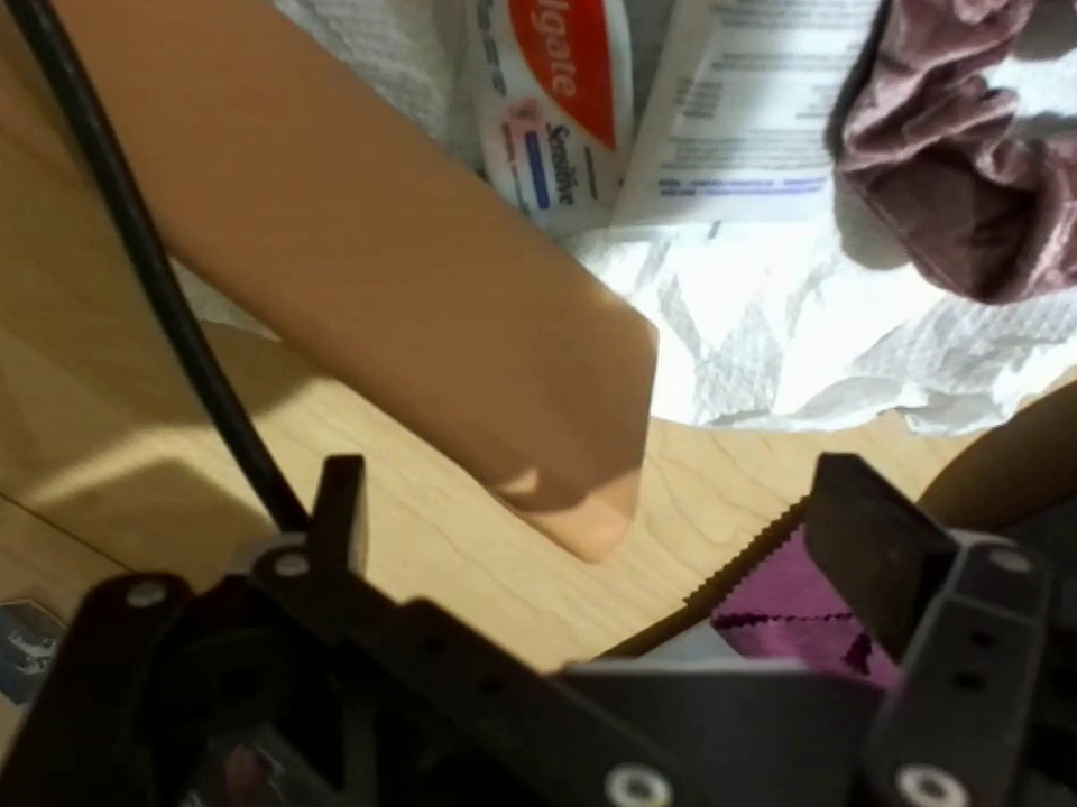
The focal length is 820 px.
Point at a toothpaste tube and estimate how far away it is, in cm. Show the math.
Pixel: (551, 59)
Opposite edges: (478, 119), (632, 114)
Size in pixels = sqrt((632 - 478)^2 + (119 - 114)^2) = 154 px
Actual size: about 3.4 cm
Depth = focal length * actual size / size in pixels = 820 * 3.4 / 154 = 18.1 cm
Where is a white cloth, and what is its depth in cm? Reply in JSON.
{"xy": [816, 337], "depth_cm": 22.2}
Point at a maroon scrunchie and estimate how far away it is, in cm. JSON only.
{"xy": [1020, 214], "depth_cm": 17.9}
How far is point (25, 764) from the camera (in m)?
0.080
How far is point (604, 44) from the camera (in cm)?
17.1
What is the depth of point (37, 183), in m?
0.212
